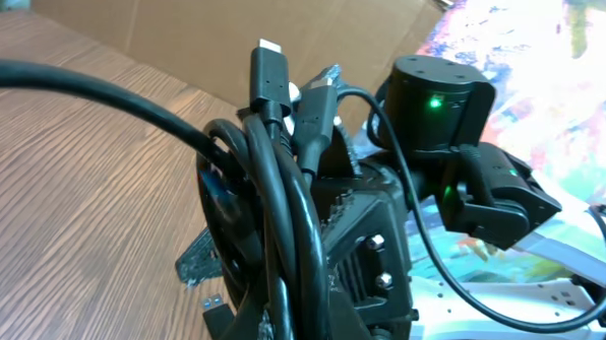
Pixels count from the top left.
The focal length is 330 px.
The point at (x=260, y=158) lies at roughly 85 millimetres from the camera.
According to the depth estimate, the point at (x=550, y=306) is 347 millimetres from the camera.
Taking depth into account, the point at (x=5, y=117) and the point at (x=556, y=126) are 1177 millimetres apart.
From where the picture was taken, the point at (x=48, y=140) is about 505 millimetres away.
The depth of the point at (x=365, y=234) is 154 millimetres.
